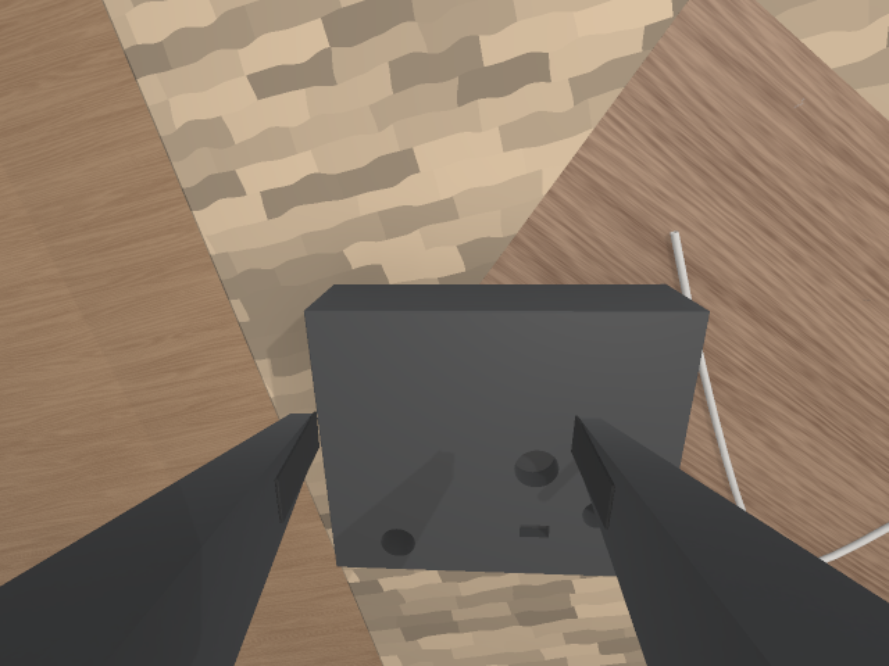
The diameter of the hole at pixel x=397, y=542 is 16 mm.
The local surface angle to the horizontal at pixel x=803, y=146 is 0°.
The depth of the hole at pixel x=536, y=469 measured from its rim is 10 mm.
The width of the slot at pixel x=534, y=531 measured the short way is 7 mm.
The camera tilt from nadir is 21°.
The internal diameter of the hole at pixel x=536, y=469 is 19 mm.
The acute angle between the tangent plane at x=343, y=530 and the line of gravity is 90°.
